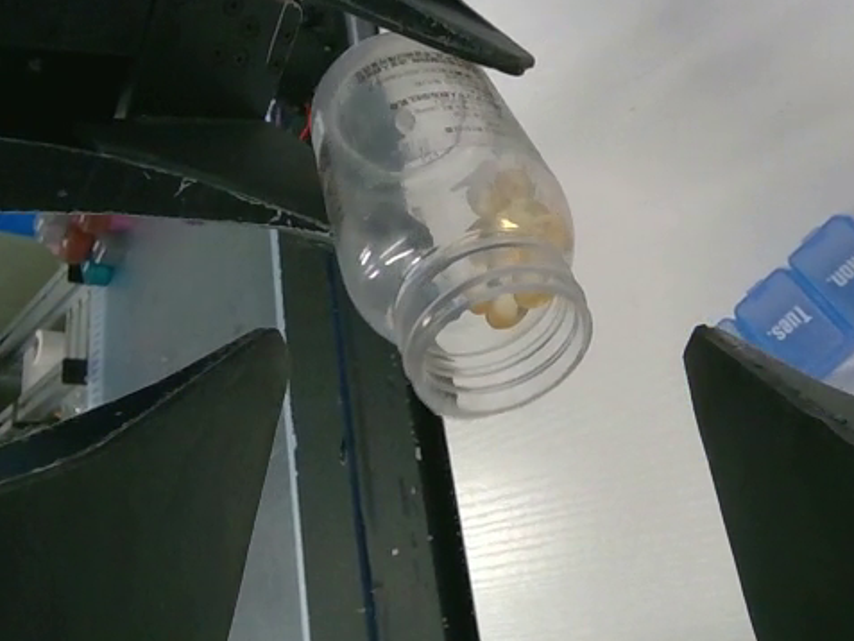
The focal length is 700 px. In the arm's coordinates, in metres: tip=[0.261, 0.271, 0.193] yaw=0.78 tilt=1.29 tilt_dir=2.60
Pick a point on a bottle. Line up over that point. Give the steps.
Bottle: pixel (450, 213)
Where the gripper would land: (485, 341)
Gap right in the image ~ 0.009 m (measured in the arm's xy plane; from this camera angle, the point appears left of the landing spot)
Gap up in the image ~ 0.021 m
Image right, in the arm's axes = (cos(yaw), sin(yaw)) = (cos(0.78), sin(0.78)) = (0.711, 0.703)
Image up, in the arm's axes = (-sin(yaw), cos(yaw)) = (-0.703, 0.711)
Move = gap right * image right + gap up * image up = 0.009 * (0.711, 0.703) + 0.021 * (-0.703, 0.711) = (-0.008, 0.021) m
Goal = tip + move = (0.261, 0.271) + (-0.008, 0.021) = (0.253, 0.292) m
Length of the move = sqrt((-0.008)**2 + 0.021**2) = 0.022 m
Lined up already (within 0.02 m)? 0.022 >= 0.02, so no
